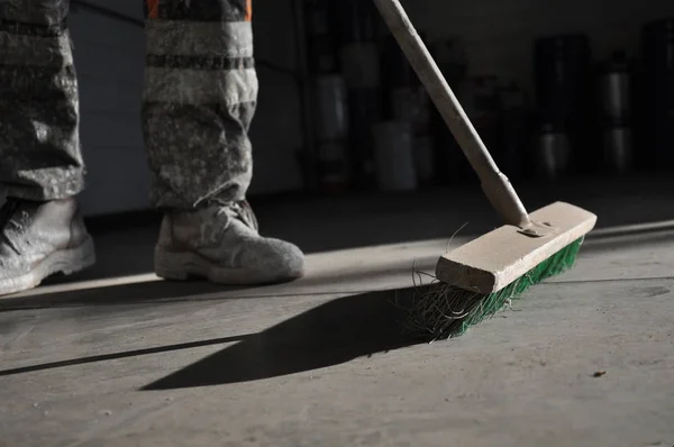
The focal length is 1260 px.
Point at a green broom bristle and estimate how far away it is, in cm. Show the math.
Location: (473, 306)
Edge pixels: (408, 326), (576, 256)
Size in pixels = √((576 - 408)² + (326 - 256)²) = 182 px
Actual size ≈ 30.8 cm
Depth = focal length × actual size / size in pixels = 1260 × 30.8 / 182 = 213.2 cm
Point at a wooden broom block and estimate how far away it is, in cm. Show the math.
Location: (512, 249)
Edge pixels: (443, 281), (594, 215)
Size in pixels = √((594 - 443)² + (281 - 215)²) = 165 px
Actual size ≈ 28.1 cm
Depth = focal length × actual size / size in pixels = 1260 × 28.1 / 165 = 214.6 cm
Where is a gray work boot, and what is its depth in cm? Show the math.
Location: (224, 248)
Edge pixels: (160, 238), (303, 261)
Size in pixels = √((303 - 160)² + (261 - 238)²) = 145 px
Actual size ≈ 31.6 cm
Depth = focal length × actual size / size in pixels = 1260 × 31.6 / 145 = 274.6 cm
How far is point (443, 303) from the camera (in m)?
2.100
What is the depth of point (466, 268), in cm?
204.6
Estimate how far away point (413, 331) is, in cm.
217.1
